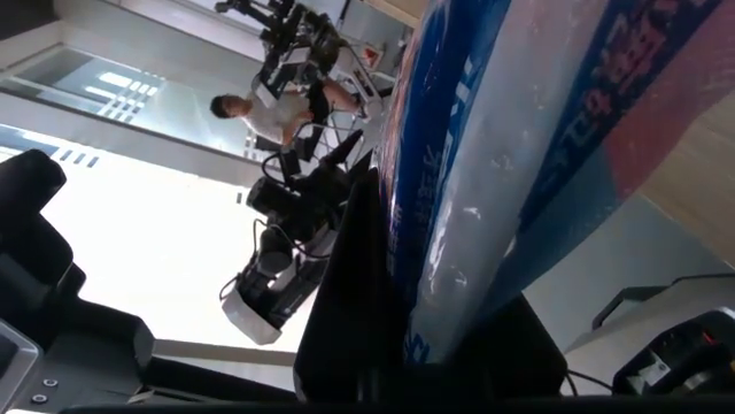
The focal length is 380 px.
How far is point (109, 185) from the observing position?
220.9 centimetres

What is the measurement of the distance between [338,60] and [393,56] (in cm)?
126.7

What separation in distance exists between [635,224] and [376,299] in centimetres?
134.0

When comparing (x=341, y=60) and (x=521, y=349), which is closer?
(x=521, y=349)

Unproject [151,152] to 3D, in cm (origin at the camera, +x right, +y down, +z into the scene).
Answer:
(-146.0, -35.8, 251.2)

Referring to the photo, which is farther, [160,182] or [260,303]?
[160,182]

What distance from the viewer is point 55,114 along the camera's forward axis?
2345mm

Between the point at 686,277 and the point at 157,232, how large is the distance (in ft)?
7.613

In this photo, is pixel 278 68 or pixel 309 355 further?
pixel 278 68

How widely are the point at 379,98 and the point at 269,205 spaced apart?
1546 mm

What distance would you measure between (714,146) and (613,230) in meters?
0.954

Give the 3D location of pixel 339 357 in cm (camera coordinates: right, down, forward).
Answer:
(-0.5, 2.8, 6.9)

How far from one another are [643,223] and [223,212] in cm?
220.0

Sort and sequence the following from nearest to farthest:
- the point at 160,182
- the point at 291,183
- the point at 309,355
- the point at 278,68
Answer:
the point at 309,355 → the point at 291,183 → the point at 278,68 → the point at 160,182

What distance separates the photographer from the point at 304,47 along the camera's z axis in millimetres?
1580

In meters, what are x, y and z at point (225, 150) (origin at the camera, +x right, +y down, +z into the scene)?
(-1.077, -0.421, 2.841)

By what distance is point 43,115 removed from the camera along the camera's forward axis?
234.1 cm

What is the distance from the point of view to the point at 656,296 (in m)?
1.033

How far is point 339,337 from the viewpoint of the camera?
7.2 centimetres

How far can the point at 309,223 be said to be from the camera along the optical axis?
64.8cm

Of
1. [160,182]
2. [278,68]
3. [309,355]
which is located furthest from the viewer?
[160,182]

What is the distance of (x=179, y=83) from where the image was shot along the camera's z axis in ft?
10.731

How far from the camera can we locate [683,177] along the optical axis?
0.389m
